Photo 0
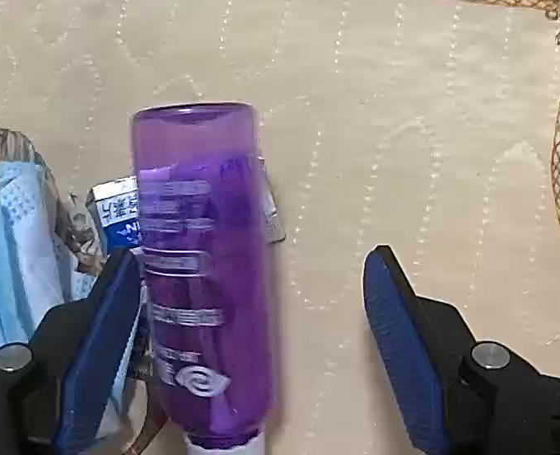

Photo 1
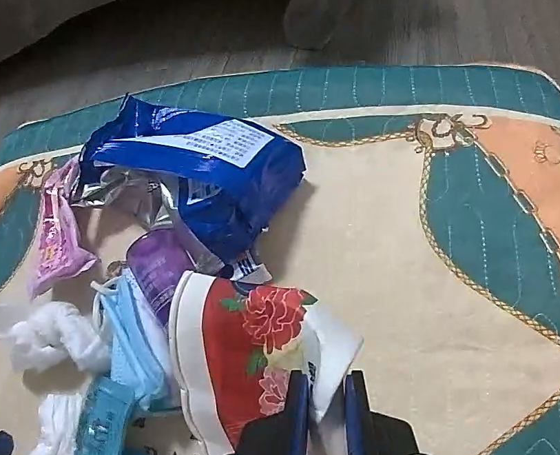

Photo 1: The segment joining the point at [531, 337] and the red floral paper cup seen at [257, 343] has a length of 0.14 metres.
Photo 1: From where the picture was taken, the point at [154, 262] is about 0.22 metres away.
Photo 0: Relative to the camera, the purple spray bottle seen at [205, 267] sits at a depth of 0.12 metres.
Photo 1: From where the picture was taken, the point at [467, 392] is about 0.18 metres away.
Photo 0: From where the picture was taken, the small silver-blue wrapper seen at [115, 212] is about 0.15 metres away.
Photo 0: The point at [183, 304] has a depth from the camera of 0.12 metres.
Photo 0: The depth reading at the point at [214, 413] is 0.13 metres.
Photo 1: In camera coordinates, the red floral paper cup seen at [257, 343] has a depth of 0.14 metres.
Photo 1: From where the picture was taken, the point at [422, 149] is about 0.25 metres away.
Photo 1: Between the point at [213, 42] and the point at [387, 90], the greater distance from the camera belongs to the point at [213, 42].
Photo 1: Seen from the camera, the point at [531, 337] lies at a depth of 0.18 metres.
